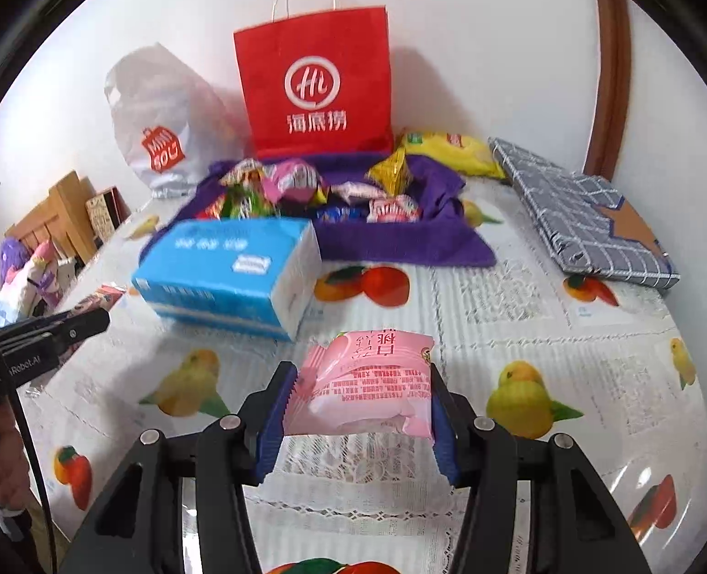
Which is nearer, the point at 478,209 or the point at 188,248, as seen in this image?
the point at 188,248

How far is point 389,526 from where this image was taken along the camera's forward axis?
111 millimetres

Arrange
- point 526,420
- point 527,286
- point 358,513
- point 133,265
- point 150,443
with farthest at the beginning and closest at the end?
point 133,265 → point 527,286 → point 526,420 → point 358,513 → point 150,443

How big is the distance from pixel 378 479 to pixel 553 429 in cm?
12.1

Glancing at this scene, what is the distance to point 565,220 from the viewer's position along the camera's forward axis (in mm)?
264

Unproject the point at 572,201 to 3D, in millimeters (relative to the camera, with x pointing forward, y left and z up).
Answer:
(325, -339, 138)

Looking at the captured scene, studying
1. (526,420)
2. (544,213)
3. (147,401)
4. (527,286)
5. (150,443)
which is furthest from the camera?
(544,213)

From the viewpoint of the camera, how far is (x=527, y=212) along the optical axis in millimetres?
325

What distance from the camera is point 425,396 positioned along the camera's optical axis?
92 mm

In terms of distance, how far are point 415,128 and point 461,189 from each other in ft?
0.622

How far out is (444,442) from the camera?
7.3 cm

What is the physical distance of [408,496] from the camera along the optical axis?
0.123 meters

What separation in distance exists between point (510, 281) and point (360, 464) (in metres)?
0.204

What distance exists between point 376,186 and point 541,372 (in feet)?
1.000

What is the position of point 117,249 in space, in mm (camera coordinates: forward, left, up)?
(344, 394, 68)

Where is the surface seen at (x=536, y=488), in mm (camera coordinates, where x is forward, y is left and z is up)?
(53, -54, -58)

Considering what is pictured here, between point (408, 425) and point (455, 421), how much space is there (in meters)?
0.020

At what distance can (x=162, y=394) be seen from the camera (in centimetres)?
17.2

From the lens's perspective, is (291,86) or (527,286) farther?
(291,86)

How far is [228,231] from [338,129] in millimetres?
265

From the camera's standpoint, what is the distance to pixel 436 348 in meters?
0.196

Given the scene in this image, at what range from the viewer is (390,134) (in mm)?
382

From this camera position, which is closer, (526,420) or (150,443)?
(150,443)
